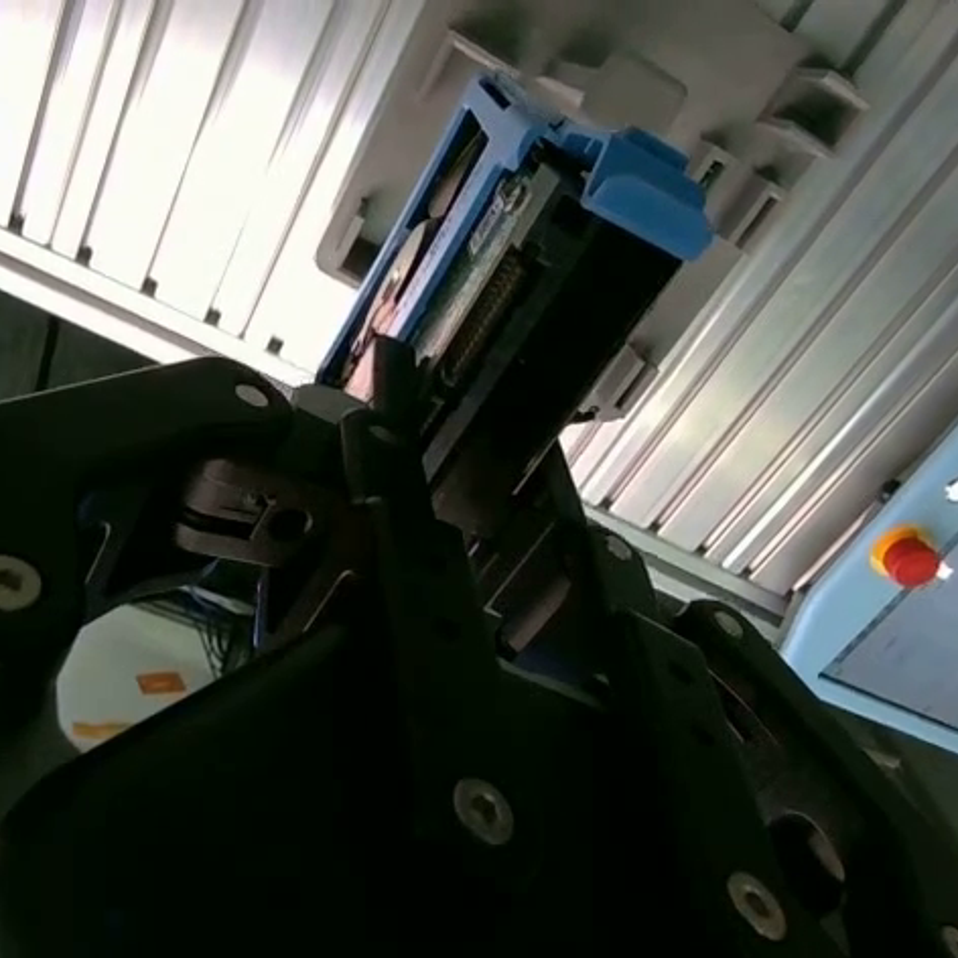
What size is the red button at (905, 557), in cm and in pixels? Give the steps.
Physical span: about 3.0 cm
Opposite edges: (892, 546), (931, 579)
Span in the image = sqrt((931 - 892)^2 + (579 - 546)^2) = 51 px
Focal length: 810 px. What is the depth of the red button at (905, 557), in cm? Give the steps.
Distance from the camera = focal length * physical span / span in the image = 810 * 3.0 / 51 = 47.6 cm
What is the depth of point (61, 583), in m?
0.071
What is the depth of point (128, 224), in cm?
44.7
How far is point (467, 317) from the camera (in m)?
0.136
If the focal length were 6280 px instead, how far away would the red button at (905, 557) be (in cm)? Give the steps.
Distance from the camera = focal length * physical span / span in the image = 6280 * 3.0 / 51 = 369.4 cm
